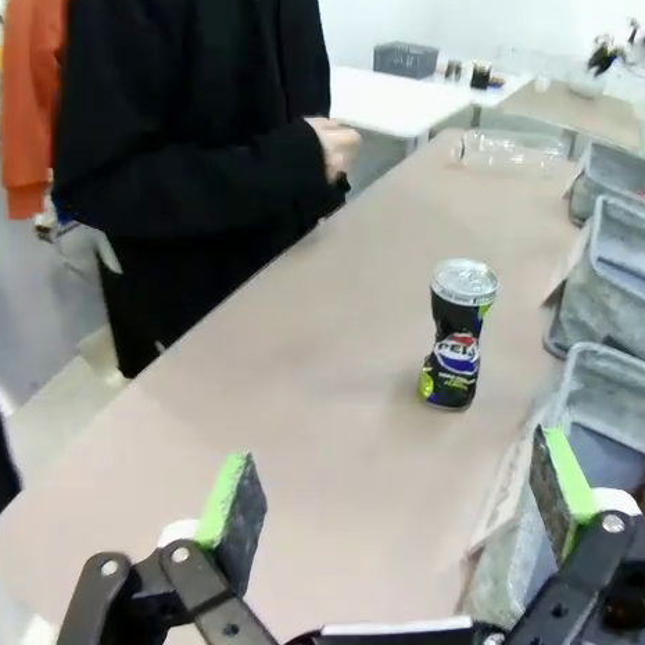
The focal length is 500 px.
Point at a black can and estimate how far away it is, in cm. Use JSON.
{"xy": [466, 283], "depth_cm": 39.5}
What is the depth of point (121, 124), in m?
0.429
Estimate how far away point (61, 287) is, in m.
1.764
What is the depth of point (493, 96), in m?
1.922
